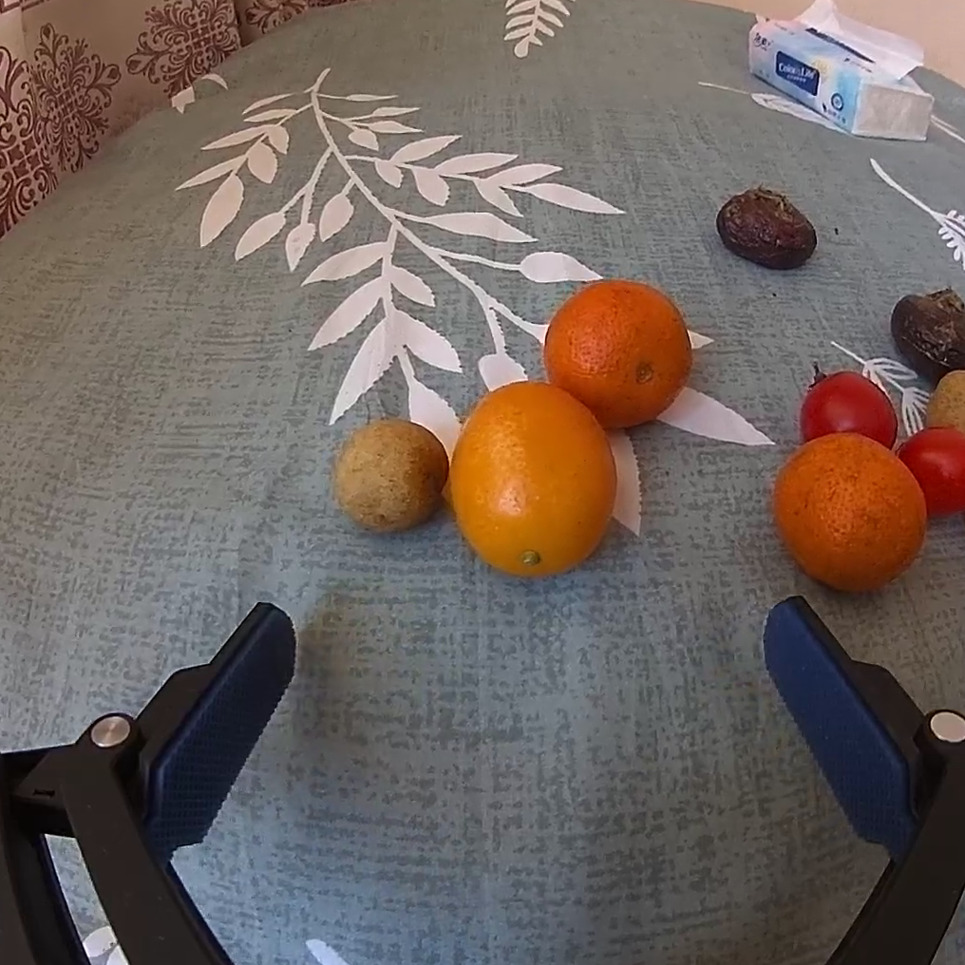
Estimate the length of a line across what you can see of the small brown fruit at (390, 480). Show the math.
True size: about 2.6 cm
Edges: (390, 417), (390, 532)
Size in the image = 532 - 417 = 115 px
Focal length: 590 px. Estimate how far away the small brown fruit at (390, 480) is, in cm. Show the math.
Distance = focal length * true size / size in the image = 590 * 2.6 / 115 = 13.3 cm
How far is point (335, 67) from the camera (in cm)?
34.6
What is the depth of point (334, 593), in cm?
12.5
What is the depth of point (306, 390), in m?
0.17
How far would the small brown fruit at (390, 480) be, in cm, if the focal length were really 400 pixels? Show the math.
Distance = focal length * true size / size in the image = 400 * 2.6 / 115 = 9.0 cm
